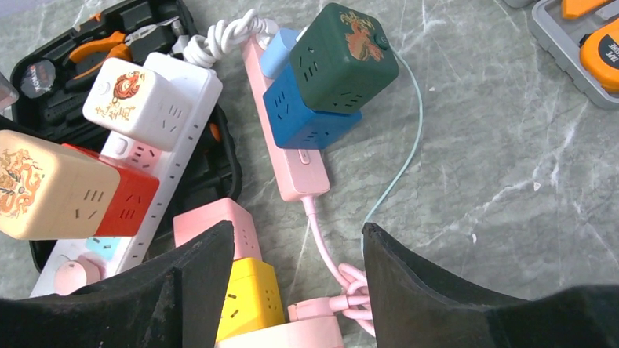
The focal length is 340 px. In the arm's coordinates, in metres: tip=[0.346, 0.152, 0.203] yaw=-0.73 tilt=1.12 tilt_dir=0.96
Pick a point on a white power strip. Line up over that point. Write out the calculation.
White power strip: at (119, 254)
Going straight down, the gripper lands at: (353, 250)
Offset right in the picture: about -0.207 m
Offset up in the picture: about -0.006 m
Picture right, in the arm's axes = (cos(yaw), sin(yaw)) = (cos(-0.73), sin(-0.73)) = (0.745, -0.667)
Picture up, in the arm's axes = (-sin(yaw), cos(yaw)) = (0.667, 0.745)
Move = offset right * picture right + offset up * picture up = -0.207 * (0.745, -0.667) + (-0.006) * (0.667, 0.745) = (-0.158, 0.134) m
Target = tip + move = (0.346, 0.152) + (-0.158, 0.134) = (0.188, 0.286) m
Distance to move = sqrt((-0.158)^2 + 0.134^2) = 0.207 m
Lined up before moving (within 0.02 m)? 0.207 >= 0.02, so no
